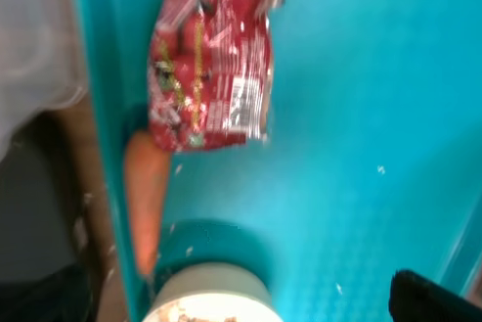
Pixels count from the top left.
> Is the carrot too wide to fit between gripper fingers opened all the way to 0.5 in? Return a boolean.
True
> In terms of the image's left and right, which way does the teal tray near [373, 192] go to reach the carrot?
Left.
